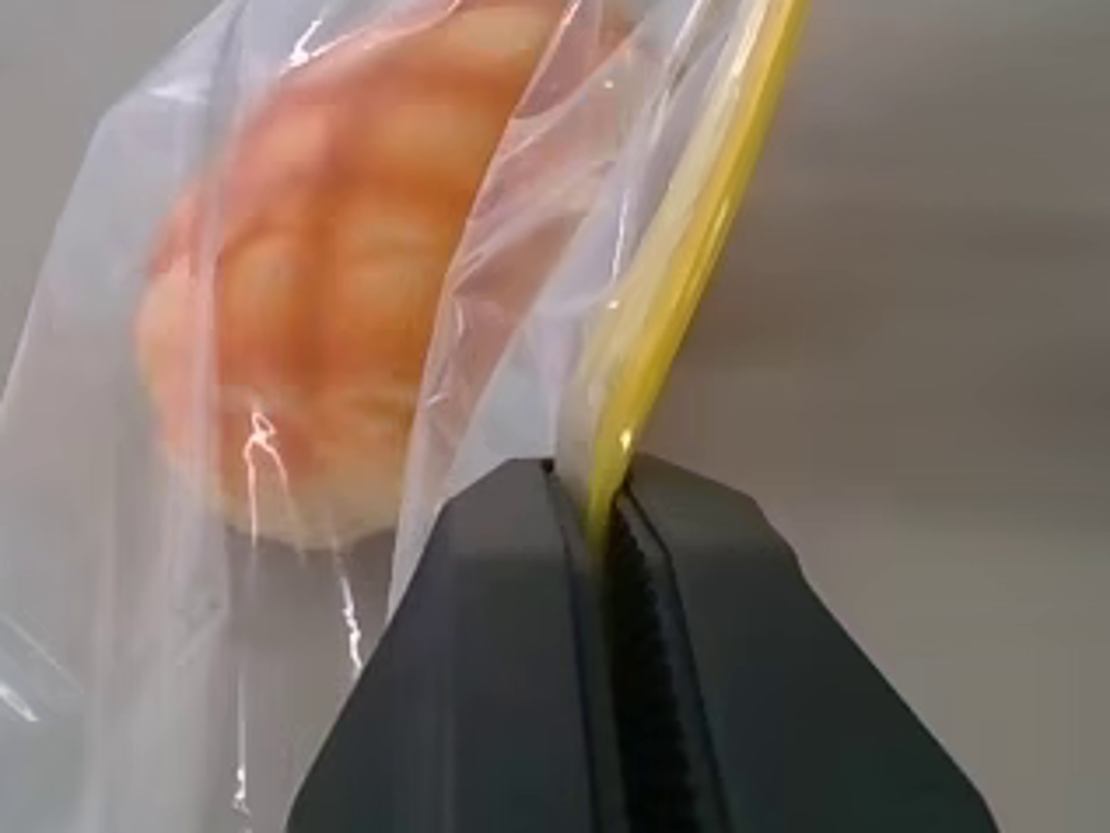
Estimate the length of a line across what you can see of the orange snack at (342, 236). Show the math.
Physical size ≈ 7.7 cm
Endpoints: (216, 502), (455, 0)
Size in the image = √((455 - 216)² + (502 - 0)²) = 556 px
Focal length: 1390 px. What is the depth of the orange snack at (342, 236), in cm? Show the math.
Distance = focal length · physical size / size in the image = 1390 · 7.7 / 556 = 19.2 cm
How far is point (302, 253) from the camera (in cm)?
17.9
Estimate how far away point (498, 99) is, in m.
0.18
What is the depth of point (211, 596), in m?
0.19
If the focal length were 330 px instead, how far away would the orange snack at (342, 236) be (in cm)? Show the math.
Distance = focal length · physical size / size in the image = 330 · 7.7 / 556 = 4.6 cm
